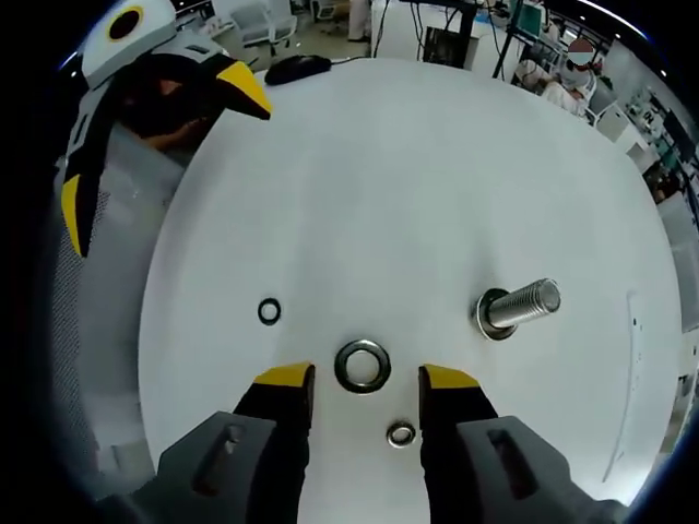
1. What's the range from the camera to point 241,286 in inches? A rough figure will do. Format: JSON
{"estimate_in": 6}
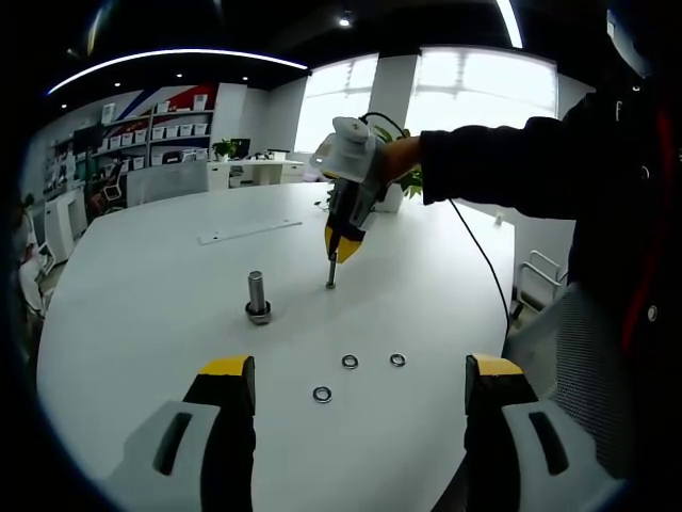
2. What's the range from the camera to point 440,219 in inches? A rough figure will do. Format: JSON
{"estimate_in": 40}
